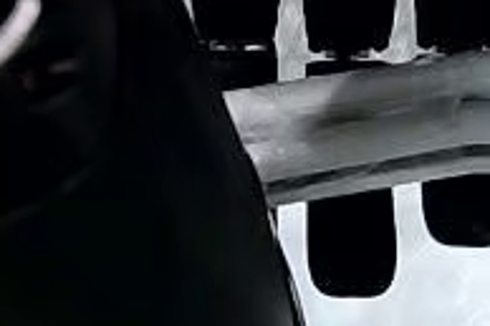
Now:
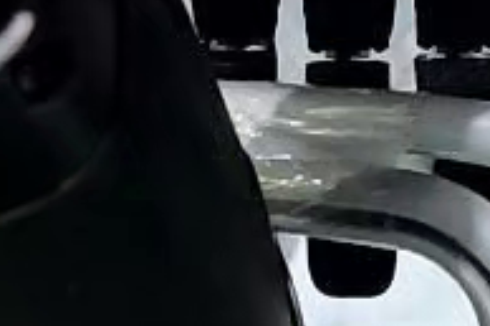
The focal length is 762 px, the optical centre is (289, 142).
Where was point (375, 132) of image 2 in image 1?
moved
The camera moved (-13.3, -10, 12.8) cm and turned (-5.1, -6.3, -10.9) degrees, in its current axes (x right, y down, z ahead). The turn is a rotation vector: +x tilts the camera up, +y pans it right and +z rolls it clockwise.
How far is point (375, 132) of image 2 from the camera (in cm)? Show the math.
Same point in image 1: it moved, so can't triangulate
Estimated depth ≈ 10.5 cm
